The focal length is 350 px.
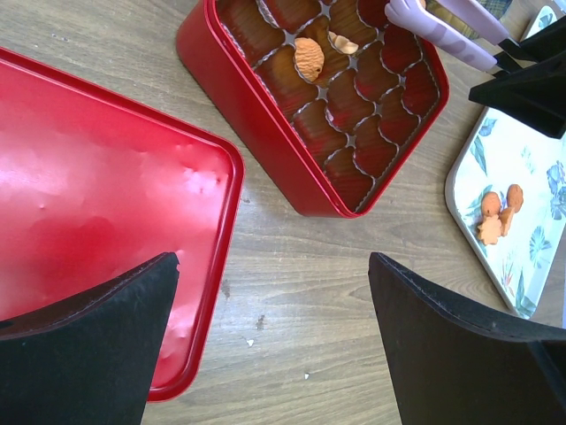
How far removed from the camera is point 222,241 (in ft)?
0.851

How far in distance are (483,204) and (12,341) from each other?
513 millimetres

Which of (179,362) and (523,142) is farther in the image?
(523,142)

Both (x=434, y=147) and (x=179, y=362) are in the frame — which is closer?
(x=179, y=362)

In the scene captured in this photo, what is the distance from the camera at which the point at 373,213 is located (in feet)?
1.167

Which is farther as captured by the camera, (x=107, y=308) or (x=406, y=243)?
(x=406, y=243)

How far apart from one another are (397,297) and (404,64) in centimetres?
28.0

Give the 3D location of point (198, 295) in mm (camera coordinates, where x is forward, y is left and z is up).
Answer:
(251, 63, -57)

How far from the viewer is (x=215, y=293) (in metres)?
0.252

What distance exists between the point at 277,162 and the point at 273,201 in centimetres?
3.9

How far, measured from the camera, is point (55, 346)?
0.073 m

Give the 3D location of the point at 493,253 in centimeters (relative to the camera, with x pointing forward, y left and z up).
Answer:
(48.8, -29.6, -5.2)

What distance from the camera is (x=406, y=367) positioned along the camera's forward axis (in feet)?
0.343

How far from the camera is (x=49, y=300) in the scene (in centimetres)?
20.1

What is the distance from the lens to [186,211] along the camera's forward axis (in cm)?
24.6

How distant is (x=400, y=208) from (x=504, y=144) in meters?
0.248

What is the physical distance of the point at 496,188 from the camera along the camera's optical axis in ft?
1.603

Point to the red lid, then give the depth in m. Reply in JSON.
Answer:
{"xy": [89, 196], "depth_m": 0.213}
